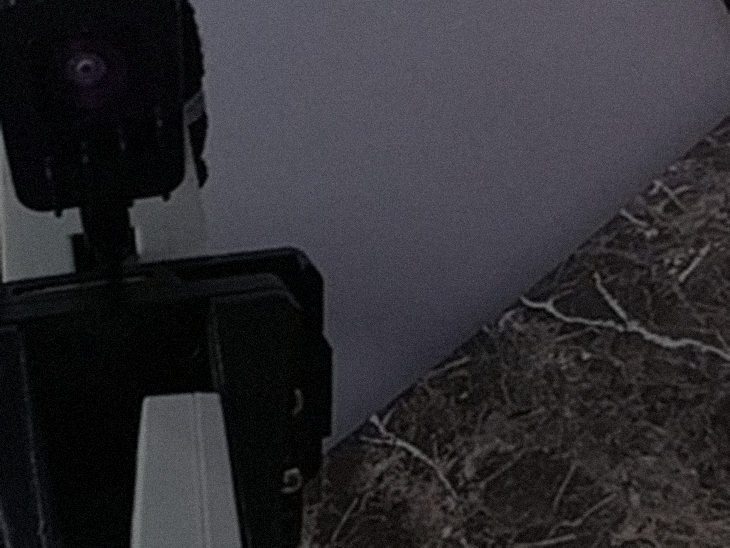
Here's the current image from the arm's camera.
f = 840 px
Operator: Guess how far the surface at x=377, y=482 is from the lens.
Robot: It's 62.4 cm away.
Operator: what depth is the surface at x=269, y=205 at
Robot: Roughly 67.9 cm from the viewpoint.
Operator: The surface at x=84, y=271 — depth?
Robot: Maybe 20.0 cm.
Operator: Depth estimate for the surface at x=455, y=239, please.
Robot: 72.7 cm.
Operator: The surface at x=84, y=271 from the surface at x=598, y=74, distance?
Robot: Just about 62.6 cm.
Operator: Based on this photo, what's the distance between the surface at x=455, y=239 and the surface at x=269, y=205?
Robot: They're about 16.5 cm apart.
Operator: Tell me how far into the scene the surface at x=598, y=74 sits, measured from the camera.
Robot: Maybe 73.1 cm.
